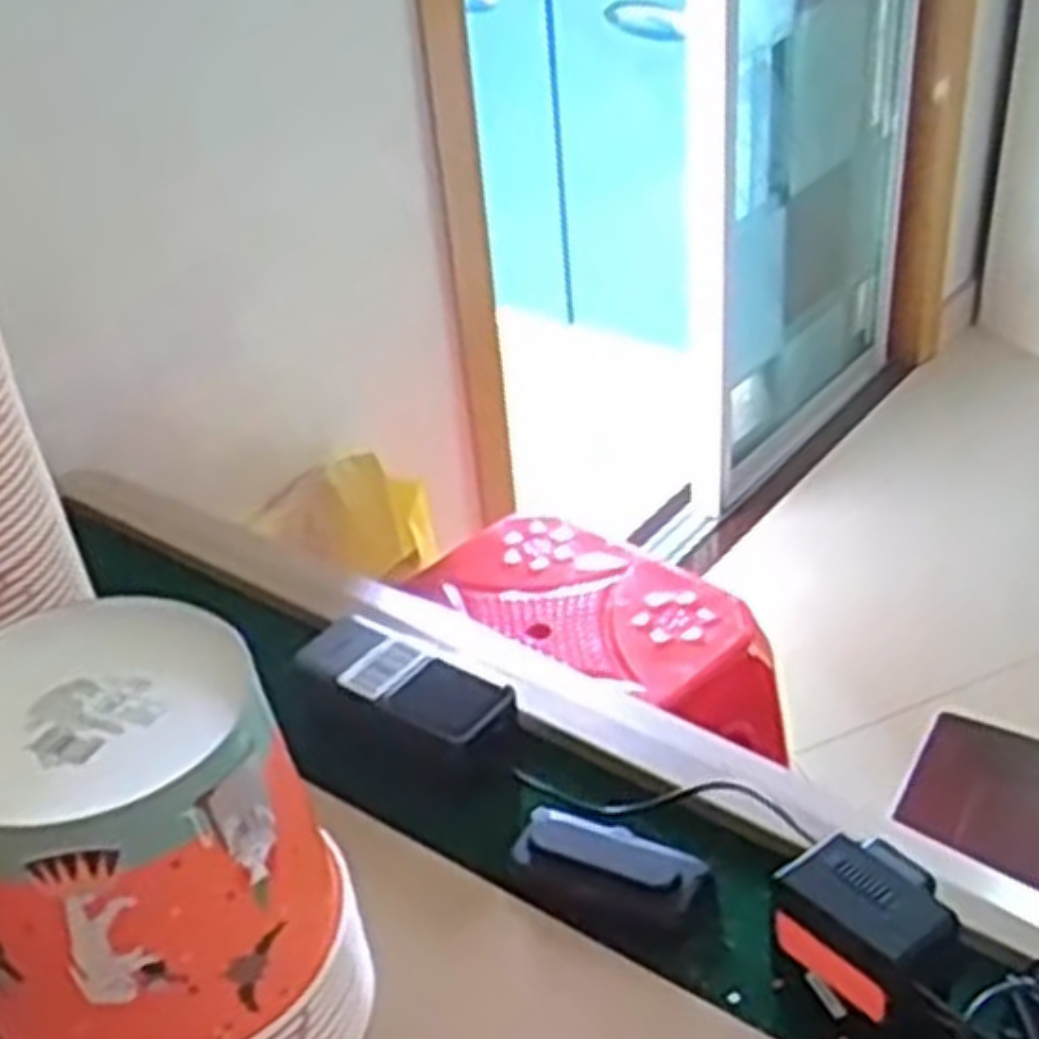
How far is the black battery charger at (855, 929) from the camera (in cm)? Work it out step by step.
Edges: (791, 862), (944, 994)
True span ≈ 9.4 cm
Span in the image = √((944 - 791)² + (994 - 862)²) = 202 px
Focal length ≈ 1390 px
Distance = focal length · true span / span in the image = 1390 · 9.4 / 202 = 64.7 cm
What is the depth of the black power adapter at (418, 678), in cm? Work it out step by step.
Edges: (313, 638), (507, 734)
True span ≈ 12.6 cm
Span in the image = √((507 - 313)² + (734 - 638)²) = 216 px
Distance = focal length · true span / span in the image = 1390 · 12.6 / 216 = 81.1 cm
